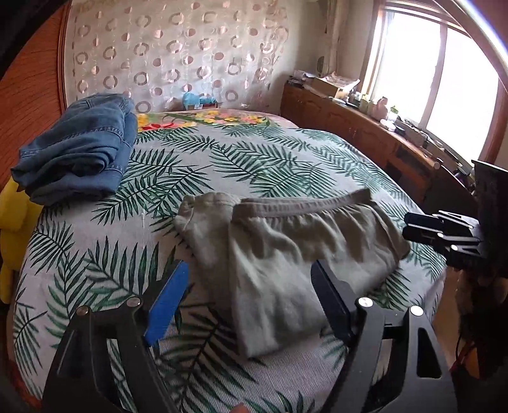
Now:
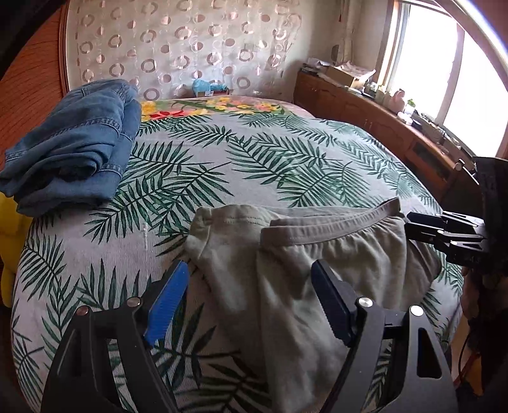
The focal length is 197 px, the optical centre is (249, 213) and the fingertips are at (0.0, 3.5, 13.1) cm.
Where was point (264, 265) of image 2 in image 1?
[232, 232]
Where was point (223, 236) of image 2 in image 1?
[202, 214]
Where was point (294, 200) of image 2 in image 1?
[264, 192]
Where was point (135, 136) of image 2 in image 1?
[133, 144]
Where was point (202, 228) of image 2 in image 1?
[187, 210]
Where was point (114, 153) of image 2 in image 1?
[118, 156]
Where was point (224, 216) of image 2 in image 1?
[204, 200]
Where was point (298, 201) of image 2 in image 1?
[267, 193]
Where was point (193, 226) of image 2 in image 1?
[180, 209]
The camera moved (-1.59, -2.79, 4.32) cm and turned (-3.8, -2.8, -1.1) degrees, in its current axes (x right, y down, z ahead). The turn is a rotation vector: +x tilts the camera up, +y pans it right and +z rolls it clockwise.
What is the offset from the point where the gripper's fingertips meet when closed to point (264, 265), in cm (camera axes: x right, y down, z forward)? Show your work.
In image 1: (232, 232)
Lens distortion: small
With the camera's turn undone = (232, 232) rotated by (3.8, 2.8, 1.1) degrees = (241, 219)
Shift in y = 219 - 265 = -46 px
Pixels from centre = 219 - 213 = 6 px
Depth = (focal length · move down - pixels from centre · move ahead) / shift = (197 · (-2.79) - 6 · 4.32) / (-46) = (-549.63 - 25.92) / (-46) = -575.55 / (-46) = 12.5 cm
Right of the camera = (x - centre x) · depth / focal length = (264 - 249) · 12.5 / 197 = 1.0 cm
Down from the camera = (y - centre y) · depth / focal length = (265 - 213) · 12.5 / 197 = 3.3 cm
Offset = (right, down, depth) - fingertips = (1.0, 3.3, 12.5) - (0.0, 3.5, 13.1) = (1.0, -0.2, -0.6) cm
Between the fingers? yes
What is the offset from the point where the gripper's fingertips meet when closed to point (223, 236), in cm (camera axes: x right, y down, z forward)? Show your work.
In image 1: (202, 214)
Lens distortion: small
With the camera's turn undone = (202, 214) rotated by (3.8, 2.8, 1.1) degrees = (212, 200)
Shift in y = 200 - 236 = -36 px
Pixels from centre = 200 - 213 = -13 px
Depth = (focal length · move down - pixels from centre · move ahead) / shift = (197 · (-2.79) - (-13) · 4.32) / (-36) = (-549.63 - (-56.16)) / (-36) = -493.47 / (-36) = 13.7 cm
Right of the camera = (x - centre x) · depth / focal length = (223 - 249) · 13.7 / 197 = -1.8 cm
Down from the camera = (y - centre y) · depth / focal length = (236 - 213) · 13.7 / 197 = 1.6 cm
Offset = (right, down, depth) - fingertips = (-1.8, 1.6, 13.7) - (0.0, 3.5, 13.1) = (-1.8, -1.9, 0.6) cm
Between the fingers? maybe
